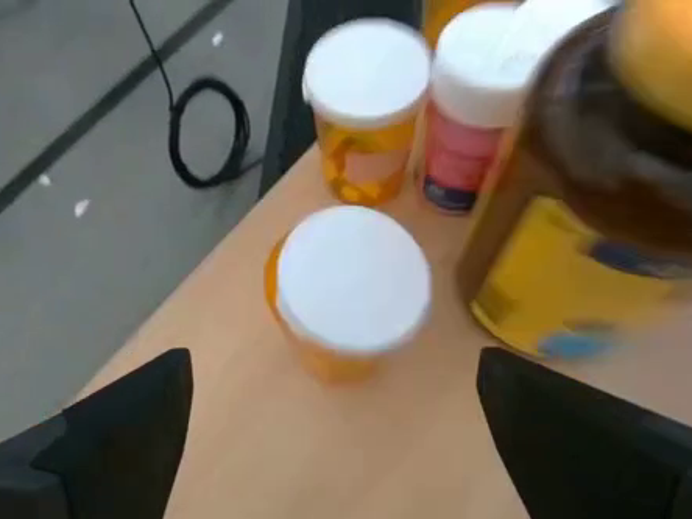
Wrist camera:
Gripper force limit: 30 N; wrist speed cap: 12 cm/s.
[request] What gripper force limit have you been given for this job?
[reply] The gripper force limit is 30 N.
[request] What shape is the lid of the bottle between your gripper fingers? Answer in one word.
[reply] Round
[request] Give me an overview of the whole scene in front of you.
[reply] An orange bottle with a white lid stands on a tan surface between my dark gripper fingers. More bottles stand behind it and to the right, including a large brown one with a yellow label. Beyond the edge of the surface is a grey floor with a black cable on it.
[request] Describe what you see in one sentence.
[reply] Several capped bottles stand on a tan surface, with one white-capped orange bottle between two dark gripper fingers.
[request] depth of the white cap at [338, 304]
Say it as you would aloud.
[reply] Fourteen centimetres
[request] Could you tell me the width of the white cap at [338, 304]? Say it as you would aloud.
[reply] Five centimetres
